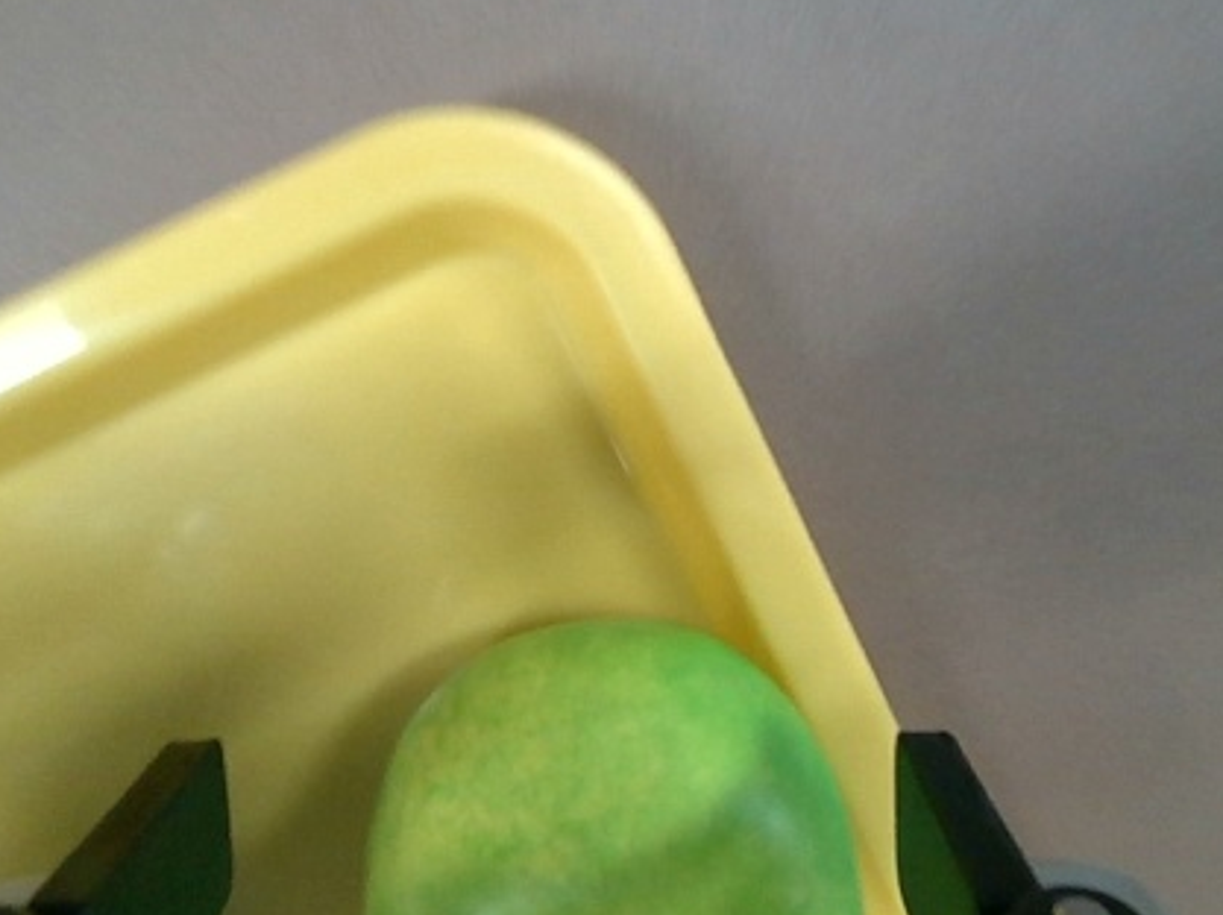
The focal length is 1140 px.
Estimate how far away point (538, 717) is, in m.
0.174
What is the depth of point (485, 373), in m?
0.200
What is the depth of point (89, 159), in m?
0.200
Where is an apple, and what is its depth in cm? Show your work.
Location: (605, 831)
Opposite edges: (371, 831), (851, 831)
Apparent size = 851 - 371 = 480 px
Real size: about 7.3 cm
Depth = focal length * real size / apparent size = 1140 * 7.3 / 480 = 17.3 cm
